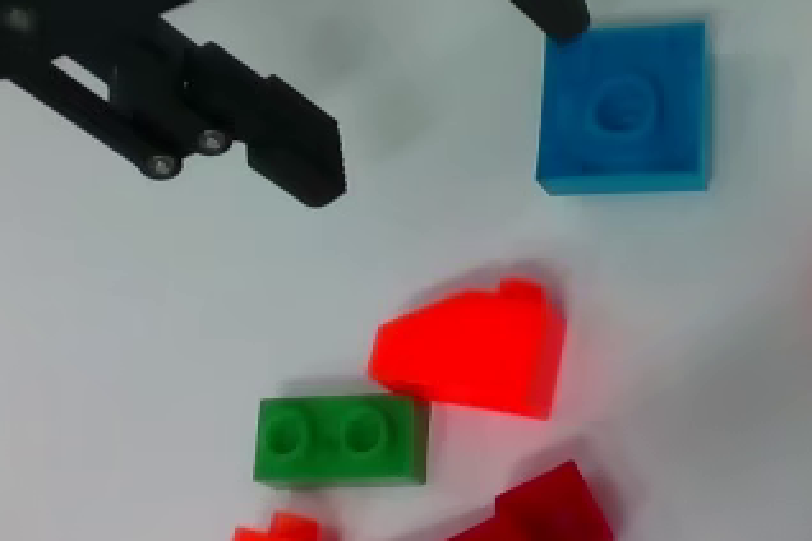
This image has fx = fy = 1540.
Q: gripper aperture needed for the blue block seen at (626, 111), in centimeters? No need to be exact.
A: I'd estimate 3 cm.
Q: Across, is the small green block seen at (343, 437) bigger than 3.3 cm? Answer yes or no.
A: no
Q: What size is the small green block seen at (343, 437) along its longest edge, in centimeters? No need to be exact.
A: About 3 cm.
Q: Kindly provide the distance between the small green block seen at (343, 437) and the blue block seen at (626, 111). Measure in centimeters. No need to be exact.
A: Around 8 cm.
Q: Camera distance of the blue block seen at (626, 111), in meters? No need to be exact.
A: Looks like 0.30 m.
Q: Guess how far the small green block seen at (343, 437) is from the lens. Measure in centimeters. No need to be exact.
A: 29 cm, roughly.
